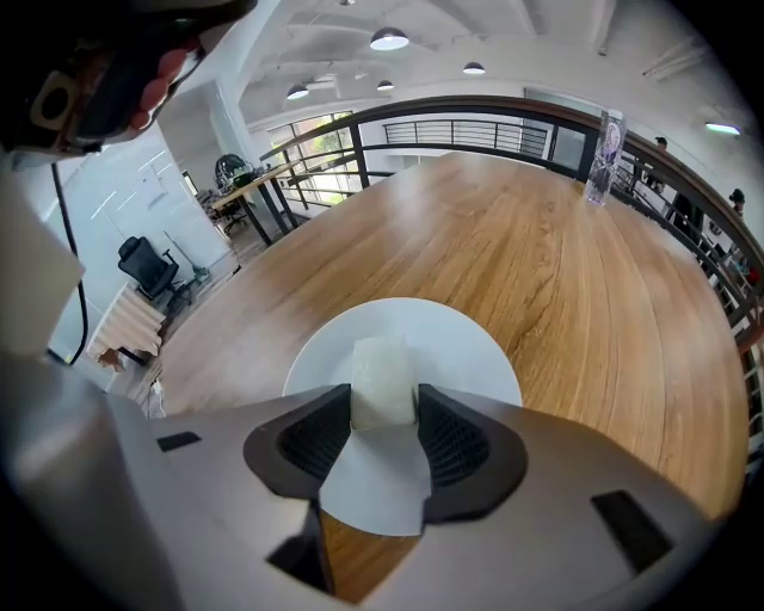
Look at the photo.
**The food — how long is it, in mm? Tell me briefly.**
Looks like 51 millimetres.

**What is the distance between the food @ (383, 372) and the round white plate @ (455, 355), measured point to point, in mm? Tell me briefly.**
roughly 49 millimetres

